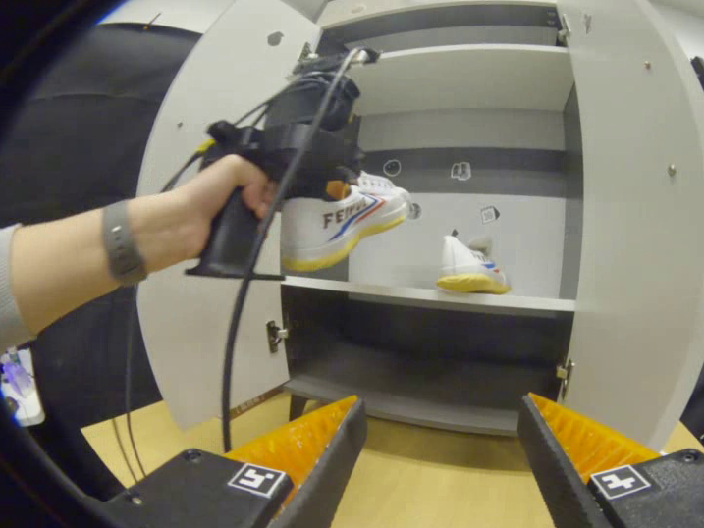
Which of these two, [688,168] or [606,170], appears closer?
[688,168]

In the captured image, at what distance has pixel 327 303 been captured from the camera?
668 mm

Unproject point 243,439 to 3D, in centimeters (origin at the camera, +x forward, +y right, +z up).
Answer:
(49.9, -24.0, -36.7)

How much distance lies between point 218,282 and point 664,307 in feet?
1.583

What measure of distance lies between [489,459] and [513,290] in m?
0.399

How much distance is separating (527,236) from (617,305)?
43.1cm

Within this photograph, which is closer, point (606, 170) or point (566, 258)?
point (606, 170)

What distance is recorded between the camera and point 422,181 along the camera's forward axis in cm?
68.2

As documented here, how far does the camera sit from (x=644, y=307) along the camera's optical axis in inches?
5.34

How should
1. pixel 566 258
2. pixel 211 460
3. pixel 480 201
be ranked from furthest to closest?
1. pixel 480 201
2. pixel 566 258
3. pixel 211 460

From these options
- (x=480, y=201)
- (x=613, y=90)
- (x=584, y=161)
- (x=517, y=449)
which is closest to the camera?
(x=613, y=90)

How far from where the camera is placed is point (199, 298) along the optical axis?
39.4 cm

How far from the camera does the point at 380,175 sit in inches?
28.83

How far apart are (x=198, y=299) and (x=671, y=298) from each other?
481 mm

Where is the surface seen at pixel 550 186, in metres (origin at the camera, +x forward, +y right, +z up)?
(0.543, 0.401, 0.193)

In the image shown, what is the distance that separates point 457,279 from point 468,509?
1.248 feet

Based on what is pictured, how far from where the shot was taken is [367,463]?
431 mm

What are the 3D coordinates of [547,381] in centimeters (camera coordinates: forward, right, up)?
(44.3, 33.6, -24.1)

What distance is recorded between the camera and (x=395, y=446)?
0.477 metres

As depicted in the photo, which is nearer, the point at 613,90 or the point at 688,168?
the point at 688,168

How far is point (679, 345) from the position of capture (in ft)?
0.283

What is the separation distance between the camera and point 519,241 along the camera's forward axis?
58.4cm

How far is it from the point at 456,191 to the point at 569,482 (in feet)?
2.184
